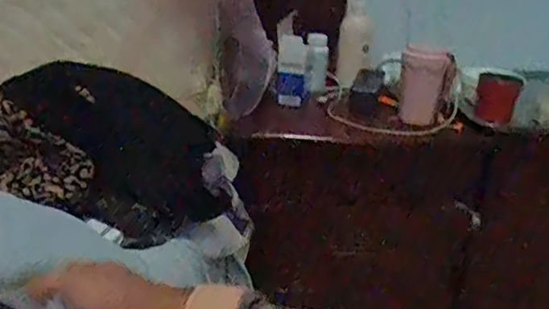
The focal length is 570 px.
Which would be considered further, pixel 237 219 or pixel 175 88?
pixel 175 88

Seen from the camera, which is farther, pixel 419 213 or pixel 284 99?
pixel 284 99

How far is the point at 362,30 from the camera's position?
3.862 feet

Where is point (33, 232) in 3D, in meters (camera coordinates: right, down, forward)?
(-0.260, 0.085, 0.619)

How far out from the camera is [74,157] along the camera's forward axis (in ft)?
2.45

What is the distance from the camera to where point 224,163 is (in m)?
0.97

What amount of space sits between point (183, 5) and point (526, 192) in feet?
2.19

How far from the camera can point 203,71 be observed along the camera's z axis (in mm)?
1073

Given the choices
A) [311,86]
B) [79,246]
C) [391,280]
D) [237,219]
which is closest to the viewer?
[79,246]

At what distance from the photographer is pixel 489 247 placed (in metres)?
0.94

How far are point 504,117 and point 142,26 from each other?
72.9cm

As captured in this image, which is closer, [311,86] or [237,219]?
[237,219]

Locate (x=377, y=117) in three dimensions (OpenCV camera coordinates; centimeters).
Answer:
(21.1, -7.7, 117.8)

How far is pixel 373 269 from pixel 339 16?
527 mm

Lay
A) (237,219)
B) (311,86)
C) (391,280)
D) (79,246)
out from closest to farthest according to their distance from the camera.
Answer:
(79,246)
(237,219)
(391,280)
(311,86)

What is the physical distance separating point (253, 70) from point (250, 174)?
0.20 m

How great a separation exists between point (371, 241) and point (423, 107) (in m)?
0.26

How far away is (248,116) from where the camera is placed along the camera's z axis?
1064 mm

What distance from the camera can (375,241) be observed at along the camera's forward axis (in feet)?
3.33

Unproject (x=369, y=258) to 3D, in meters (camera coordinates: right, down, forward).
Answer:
(0.173, 0.189, 1.041)

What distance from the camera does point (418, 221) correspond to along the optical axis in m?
0.97

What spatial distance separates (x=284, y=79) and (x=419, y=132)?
0.28 meters

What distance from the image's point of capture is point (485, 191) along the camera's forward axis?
0.97m
